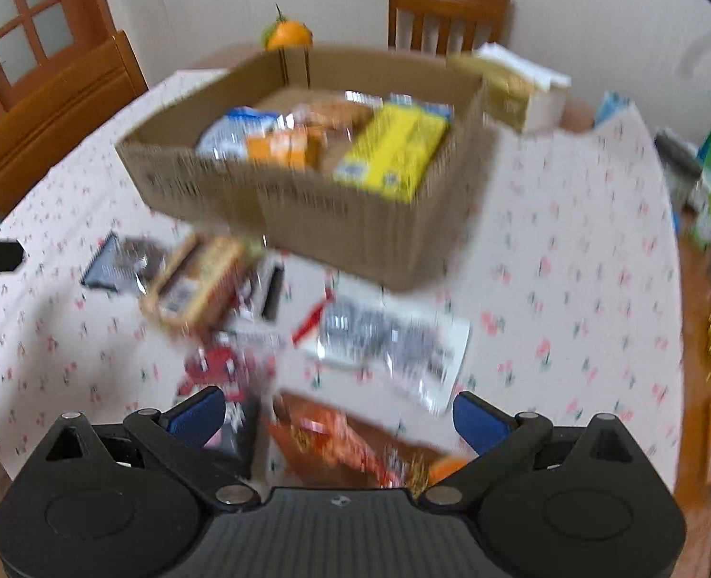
farther from camera: the surface at (x=130, y=380) than the orange-brown packet at pixel (x=338, y=448)? -> Yes.
what depth is the surface at (x=297, y=256) at
Spell it out. -> Twenty-five centimetres.
Where along the depth axis is the surface at (x=613, y=183), counting from the camera? Spell it out. -> Thirty-one centimetres.
Can you tell how far the surface at (x=243, y=365) is from the camera? Spell it out. -> Nineteen centimetres.
quick check: the surface at (x=567, y=176) or the surface at (x=153, y=360) closer to cam? -> The surface at (x=153, y=360).
Determine whether the surface at (x=261, y=327) is located at a distance greater than 10 centimetres from the camera. -> Yes.
